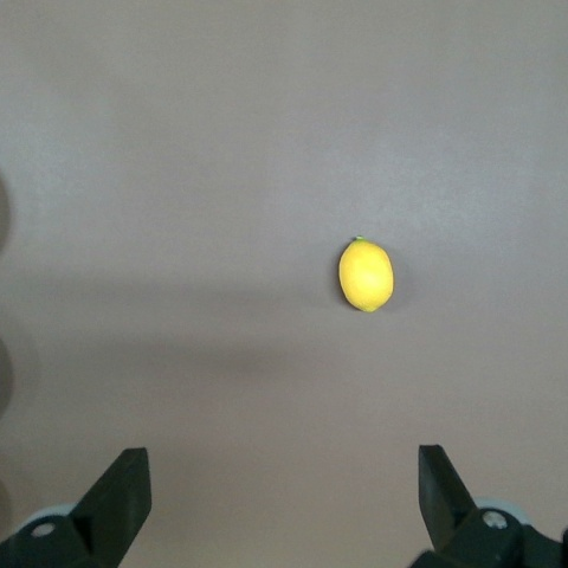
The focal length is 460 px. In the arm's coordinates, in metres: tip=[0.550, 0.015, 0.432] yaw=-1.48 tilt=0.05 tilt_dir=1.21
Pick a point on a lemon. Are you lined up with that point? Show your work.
Lemon: pixel (366, 275)
Going straight down, the gripper lands at: (317, 299)
Error right in the picture ~ 0.058 m
Error up in the picture ~ 0.035 m
Picture right, in the arm's axes = (cos(yaw), sin(yaw)) = (cos(-1.48), sin(-1.48)) = (0.091, -0.996)
Picture up, in the arm's axes = (-sin(yaw), cos(yaw)) = (0.996, 0.091)
Move = error right * picture right + error up * picture up = 0.058 * (0.091, -0.996) + 0.035 * (0.996, 0.091) = (0.040, -0.055) m
Target = tip + move = (0.550, 0.015) + (0.040, -0.055) = (0.590, -0.040) m
Distance to move = sqrt(0.040**2 + (-0.055)**2) = 0.068 m
Lined up (within 0.02 m)? 0.068 >= 0.02, so no
